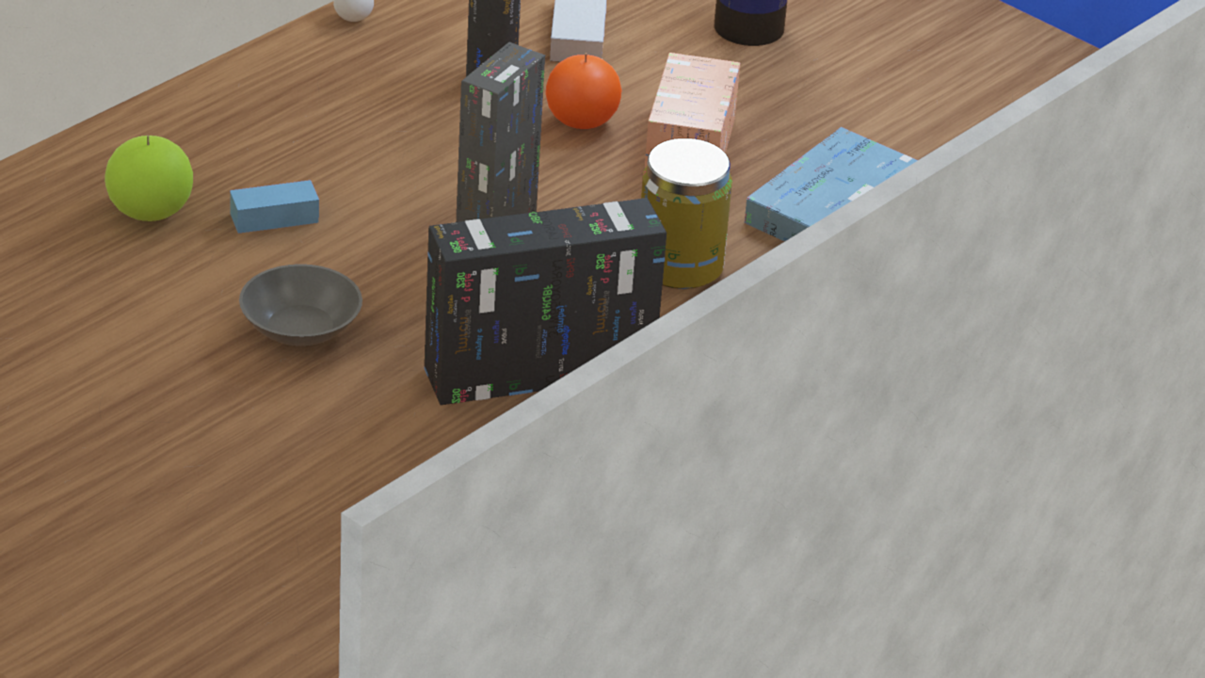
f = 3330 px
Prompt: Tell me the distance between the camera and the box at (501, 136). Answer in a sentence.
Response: The z-distance from the camera to the box at (501, 136) is 3.12 metres.

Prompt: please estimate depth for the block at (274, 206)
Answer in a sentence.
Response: The estimated depth of the block at (274, 206) from the camera is 3.20 metres.

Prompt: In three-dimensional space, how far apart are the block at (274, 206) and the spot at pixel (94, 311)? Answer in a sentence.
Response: The straight-line distance between the block at (274, 206) and the spot at pixel (94, 311) is 0.22 metres.

